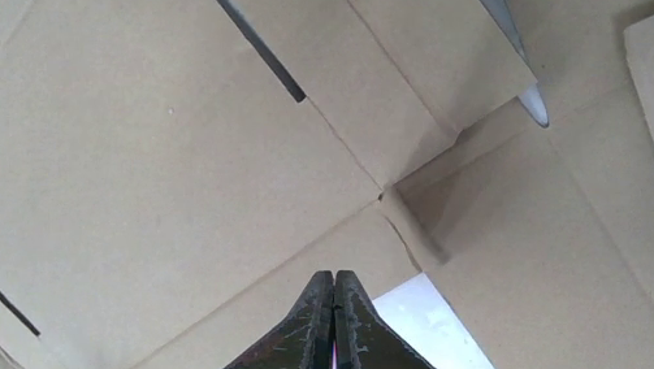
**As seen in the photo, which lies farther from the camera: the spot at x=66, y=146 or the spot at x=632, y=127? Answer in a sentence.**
The farther one is the spot at x=66, y=146.

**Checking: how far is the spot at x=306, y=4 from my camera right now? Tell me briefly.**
Maybe 0.179 metres.

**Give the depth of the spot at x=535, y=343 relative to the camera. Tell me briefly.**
Approximately 0.198 metres.

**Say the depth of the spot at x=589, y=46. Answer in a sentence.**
I'd estimate 0.157 metres.

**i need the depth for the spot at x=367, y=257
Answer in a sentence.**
It's about 0.207 metres away.

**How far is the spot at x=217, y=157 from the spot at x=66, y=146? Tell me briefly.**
About 0.068 metres.

